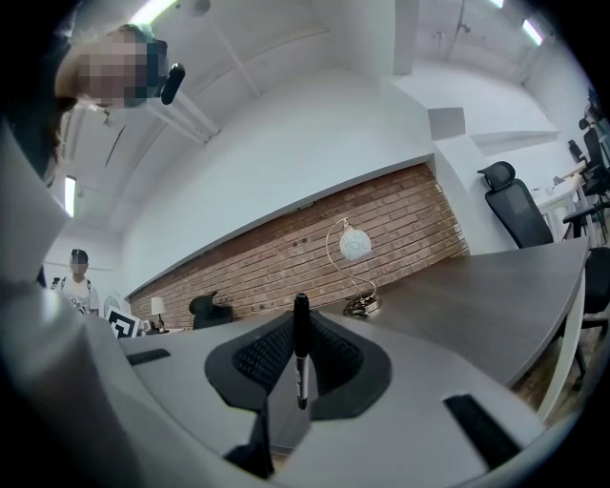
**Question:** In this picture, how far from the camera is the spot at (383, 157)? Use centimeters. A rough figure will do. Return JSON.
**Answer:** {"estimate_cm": 78}

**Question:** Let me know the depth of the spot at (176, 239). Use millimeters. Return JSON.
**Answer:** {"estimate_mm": 1223}

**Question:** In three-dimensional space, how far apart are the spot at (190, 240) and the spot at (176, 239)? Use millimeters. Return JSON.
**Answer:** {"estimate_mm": 282}

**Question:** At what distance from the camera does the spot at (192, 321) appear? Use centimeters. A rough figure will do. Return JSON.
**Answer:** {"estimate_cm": 118}

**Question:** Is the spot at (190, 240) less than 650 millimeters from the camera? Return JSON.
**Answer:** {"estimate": false}

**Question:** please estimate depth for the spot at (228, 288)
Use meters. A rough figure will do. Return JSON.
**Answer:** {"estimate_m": 1.10}

